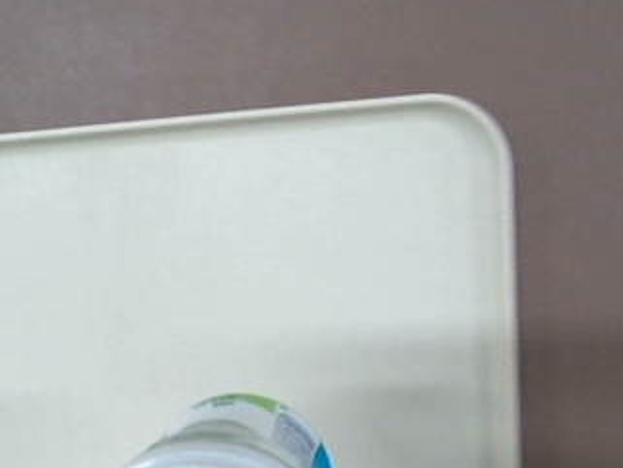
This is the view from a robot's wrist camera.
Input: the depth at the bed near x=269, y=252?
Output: There isn't a bed in this view.
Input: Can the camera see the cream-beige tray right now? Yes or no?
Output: yes
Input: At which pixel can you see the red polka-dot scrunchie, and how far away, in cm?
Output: I can't answer that: there isn't a red polka-dot scrunchie in the photo.
